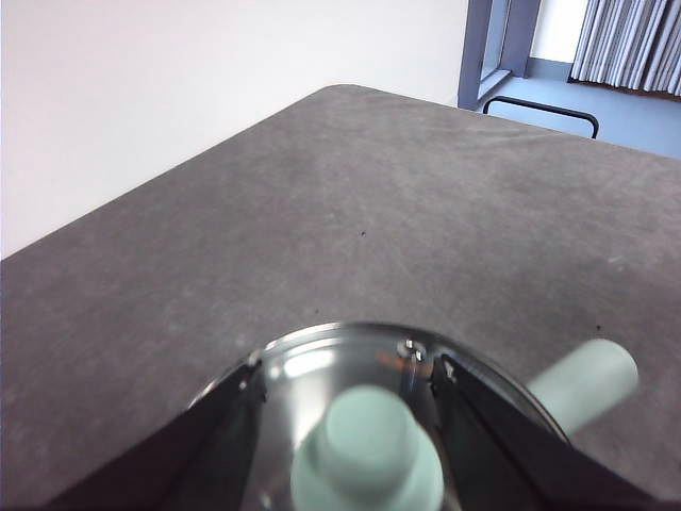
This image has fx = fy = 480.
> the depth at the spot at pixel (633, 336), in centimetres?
Roughly 42.0 centimetres from the viewpoint.
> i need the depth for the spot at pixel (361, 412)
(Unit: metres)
The depth is 0.151 metres.
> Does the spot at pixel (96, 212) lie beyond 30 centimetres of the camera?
yes
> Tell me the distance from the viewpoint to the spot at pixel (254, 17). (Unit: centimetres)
Maybe 69.0 centimetres.
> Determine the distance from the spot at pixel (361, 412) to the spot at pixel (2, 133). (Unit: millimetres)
Looks like 488 millimetres.
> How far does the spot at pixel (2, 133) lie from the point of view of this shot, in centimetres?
The depth is 46.4 centimetres.
